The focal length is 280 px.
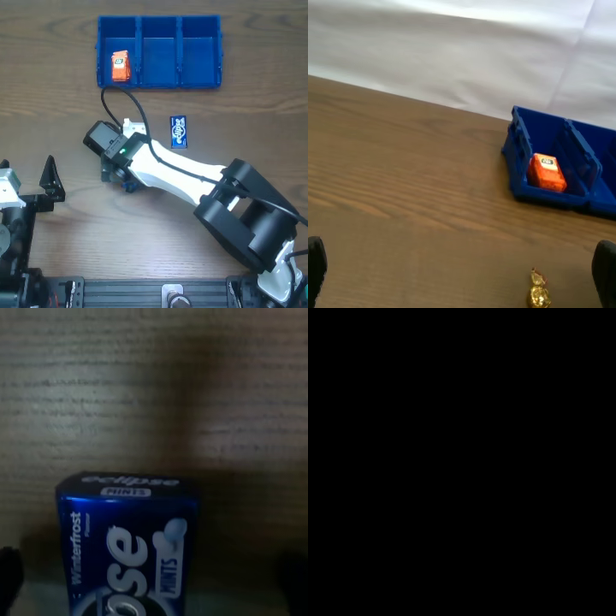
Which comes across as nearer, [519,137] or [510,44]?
[519,137]

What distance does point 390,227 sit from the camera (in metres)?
0.306

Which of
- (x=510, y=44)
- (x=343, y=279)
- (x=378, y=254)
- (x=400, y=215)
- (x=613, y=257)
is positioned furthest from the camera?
(x=510, y=44)

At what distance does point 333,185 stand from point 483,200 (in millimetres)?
195

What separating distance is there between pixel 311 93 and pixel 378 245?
0.377m

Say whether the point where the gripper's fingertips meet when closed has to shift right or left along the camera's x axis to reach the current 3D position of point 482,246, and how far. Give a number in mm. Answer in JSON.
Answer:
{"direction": "right", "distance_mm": 26}

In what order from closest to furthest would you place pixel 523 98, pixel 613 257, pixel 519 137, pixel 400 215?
pixel 613 257
pixel 400 215
pixel 519 137
pixel 523 98

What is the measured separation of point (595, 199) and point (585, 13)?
13.32 inches

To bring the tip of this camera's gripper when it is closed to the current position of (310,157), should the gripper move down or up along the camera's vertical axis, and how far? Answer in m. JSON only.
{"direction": "up", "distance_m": 0.031}

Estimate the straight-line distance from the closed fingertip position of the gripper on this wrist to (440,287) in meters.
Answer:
0.190

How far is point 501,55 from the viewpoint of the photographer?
1.780 feet

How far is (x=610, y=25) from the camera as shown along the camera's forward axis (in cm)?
51.2

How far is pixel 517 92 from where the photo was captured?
0.582 meters

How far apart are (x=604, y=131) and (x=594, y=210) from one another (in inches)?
6.53

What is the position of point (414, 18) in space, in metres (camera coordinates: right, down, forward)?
(-0.089, -0.254, 0.516)

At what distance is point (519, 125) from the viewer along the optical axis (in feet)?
1.377

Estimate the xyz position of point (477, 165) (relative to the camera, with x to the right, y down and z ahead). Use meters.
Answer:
(0.026, 0.019, 0.453)

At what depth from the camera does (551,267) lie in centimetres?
31.5

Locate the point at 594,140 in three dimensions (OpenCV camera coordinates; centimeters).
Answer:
(23.9, -2.4, 50.9)

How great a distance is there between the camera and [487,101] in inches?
23.44

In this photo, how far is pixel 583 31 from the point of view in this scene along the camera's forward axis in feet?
1.693

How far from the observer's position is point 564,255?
1.101 feet

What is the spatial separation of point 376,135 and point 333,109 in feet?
0.359

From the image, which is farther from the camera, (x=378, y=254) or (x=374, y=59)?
(x=374, y=59)

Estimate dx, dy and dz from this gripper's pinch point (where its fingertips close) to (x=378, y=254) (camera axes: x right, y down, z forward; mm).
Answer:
(-81, 65, 178)

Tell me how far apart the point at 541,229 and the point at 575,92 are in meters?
0.338

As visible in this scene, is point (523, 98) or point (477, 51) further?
point (523, 98)
